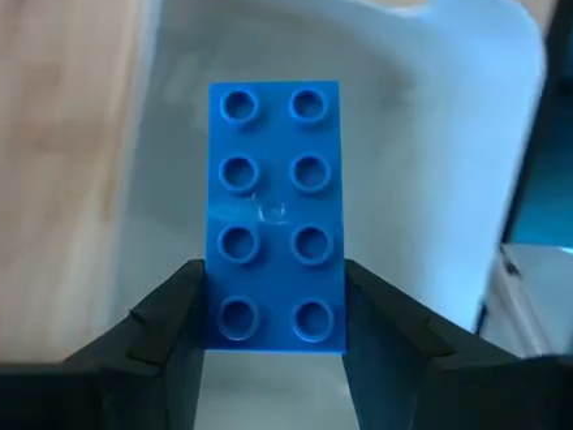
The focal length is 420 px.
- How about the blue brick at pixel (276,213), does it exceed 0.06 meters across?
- no
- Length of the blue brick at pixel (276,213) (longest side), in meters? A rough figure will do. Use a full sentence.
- Measured along its longest side, the blue brick at pixel (276,213) is about 0.06 meters.
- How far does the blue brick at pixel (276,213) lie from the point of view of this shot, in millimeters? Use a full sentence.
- The blue brick at pixel (276,213) is at a depth of 95 millimeters.
